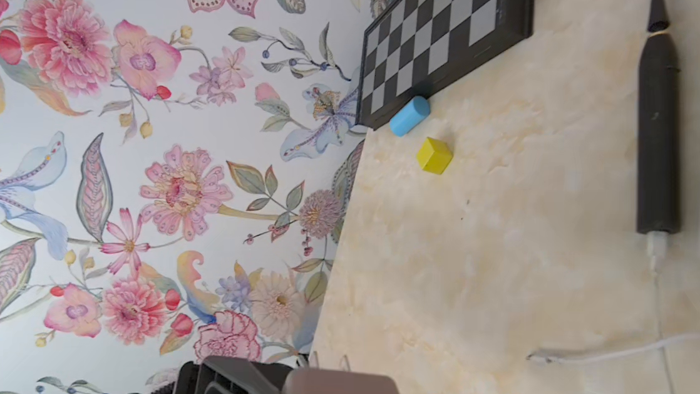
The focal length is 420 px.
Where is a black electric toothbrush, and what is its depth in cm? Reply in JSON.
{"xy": [658, 183], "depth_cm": 28.5}
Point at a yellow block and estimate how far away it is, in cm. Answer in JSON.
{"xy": [433, 157], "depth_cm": 51.2}
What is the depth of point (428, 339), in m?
0.51
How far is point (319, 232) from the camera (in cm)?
83.6
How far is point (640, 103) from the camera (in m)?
0.30
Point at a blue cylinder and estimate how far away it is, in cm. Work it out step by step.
Location: (416, 110)
Endpoints: (392, 130), (427, 101)
Apparent size = √((427 - 392)² + (130 - 101)²) = 45 px
Actual size ≈ 6.0 cm
Distance from the camera = focal length · actual size / apparent size = 420 · 6.0 / 45 = 56.0 cm
